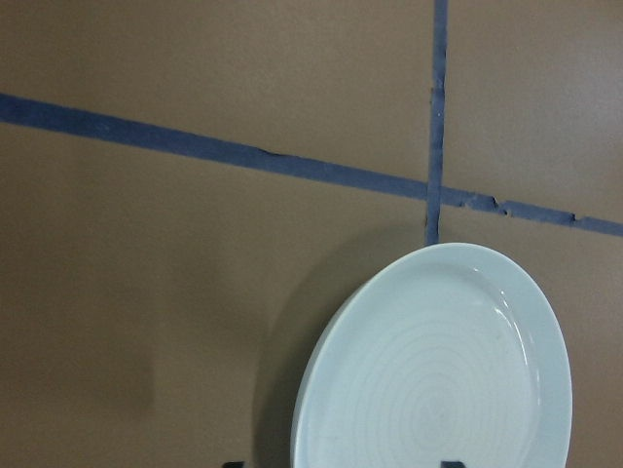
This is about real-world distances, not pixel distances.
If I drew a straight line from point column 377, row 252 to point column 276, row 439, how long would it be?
~3.9 in.
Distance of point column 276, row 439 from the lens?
~7.9 in.
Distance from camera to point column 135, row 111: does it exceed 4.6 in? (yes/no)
Yes.
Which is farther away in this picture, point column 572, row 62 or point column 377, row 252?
Point column 572, row 62.
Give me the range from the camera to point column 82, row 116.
~6.6 in.
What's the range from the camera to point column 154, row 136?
~7.0 in.
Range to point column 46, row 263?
~6.3 in.
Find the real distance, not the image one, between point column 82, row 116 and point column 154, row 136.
~1.0 in.
